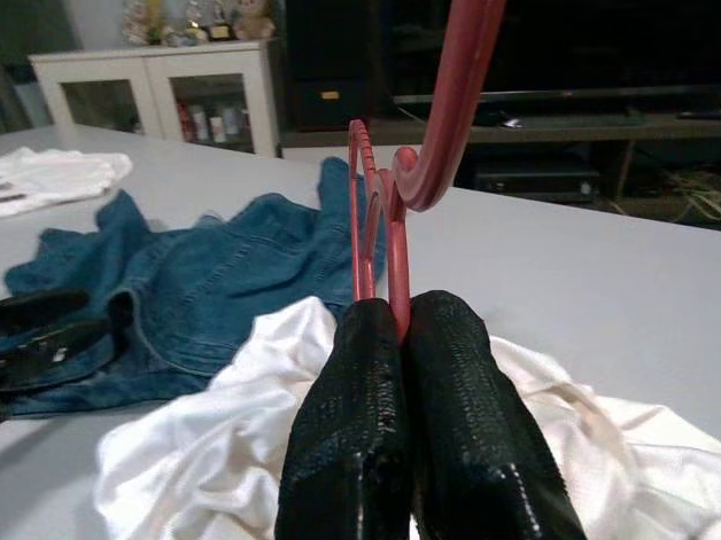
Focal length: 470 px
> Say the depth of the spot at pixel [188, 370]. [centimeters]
36
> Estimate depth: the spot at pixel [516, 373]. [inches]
12
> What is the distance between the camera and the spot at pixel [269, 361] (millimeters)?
312
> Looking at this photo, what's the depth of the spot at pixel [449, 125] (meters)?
0.06
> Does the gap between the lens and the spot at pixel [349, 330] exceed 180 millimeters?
nope
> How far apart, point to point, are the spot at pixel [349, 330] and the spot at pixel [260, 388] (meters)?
0.20
